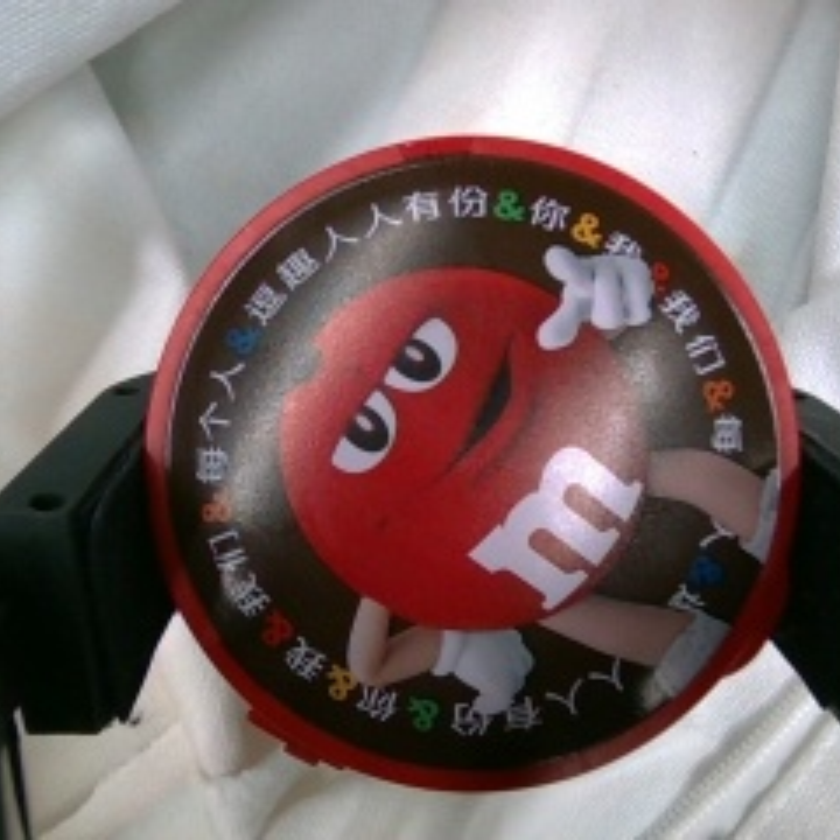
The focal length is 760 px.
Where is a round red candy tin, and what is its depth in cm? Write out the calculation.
Pixel: (470, 442)
Opposite edges: (472, 138), (472, 789)
Size in pixels = 789 - 138 = 651 px
Real size ≈ 5.8 cm
Distance = focal length × real size / size in pixels = 760 × 5.8 / 651 = 6.8 cm
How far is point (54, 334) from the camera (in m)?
0.141
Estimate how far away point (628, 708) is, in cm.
6.7
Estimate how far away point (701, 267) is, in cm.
6.7
